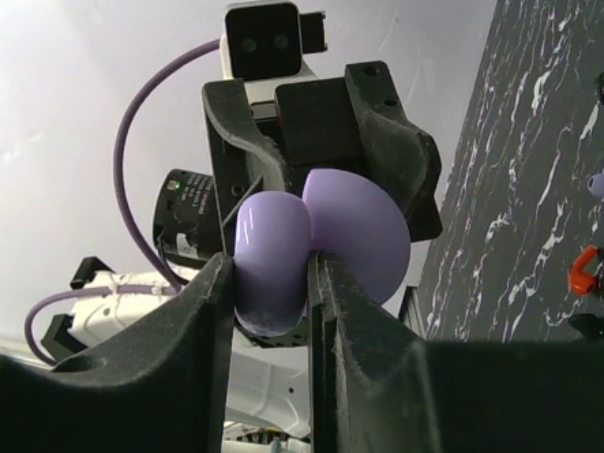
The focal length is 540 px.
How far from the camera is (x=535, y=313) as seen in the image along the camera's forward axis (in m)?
0.423

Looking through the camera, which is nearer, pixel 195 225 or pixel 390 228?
pixel 390 228

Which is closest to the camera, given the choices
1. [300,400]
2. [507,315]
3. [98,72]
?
[507,315]

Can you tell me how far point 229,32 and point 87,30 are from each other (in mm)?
614

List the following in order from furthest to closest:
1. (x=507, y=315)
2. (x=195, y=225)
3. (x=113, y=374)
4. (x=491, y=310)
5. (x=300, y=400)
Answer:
1. (x=300, y=400)
2. (x=491, y=310)
3. (x=507, y=315)
4. (x=195, y=225)
5. (x=113, y=374)

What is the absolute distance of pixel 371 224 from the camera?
147 mm

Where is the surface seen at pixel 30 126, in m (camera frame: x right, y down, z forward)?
(-0.440, -0.163, 0.860)

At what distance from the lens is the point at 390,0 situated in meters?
0.743

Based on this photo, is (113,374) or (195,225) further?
(195,225)

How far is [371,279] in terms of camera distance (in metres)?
0.148

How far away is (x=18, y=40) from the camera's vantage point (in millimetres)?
812

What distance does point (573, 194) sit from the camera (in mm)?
396

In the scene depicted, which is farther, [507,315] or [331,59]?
[331,59]

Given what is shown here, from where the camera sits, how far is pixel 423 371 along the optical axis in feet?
0.131

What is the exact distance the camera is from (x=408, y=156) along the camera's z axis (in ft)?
0.674

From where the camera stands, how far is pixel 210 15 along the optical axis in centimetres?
77.4

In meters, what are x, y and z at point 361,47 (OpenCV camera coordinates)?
(0.088, -0.262, 0.770)

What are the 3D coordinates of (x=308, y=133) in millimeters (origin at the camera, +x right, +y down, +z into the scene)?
(4, -48, 272)

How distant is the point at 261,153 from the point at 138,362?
0.468 ft

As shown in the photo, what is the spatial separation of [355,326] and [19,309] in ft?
3.448

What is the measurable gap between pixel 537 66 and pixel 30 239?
0.839 metres

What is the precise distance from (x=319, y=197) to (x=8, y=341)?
41.66 inches

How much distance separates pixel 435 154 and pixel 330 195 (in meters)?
0.058
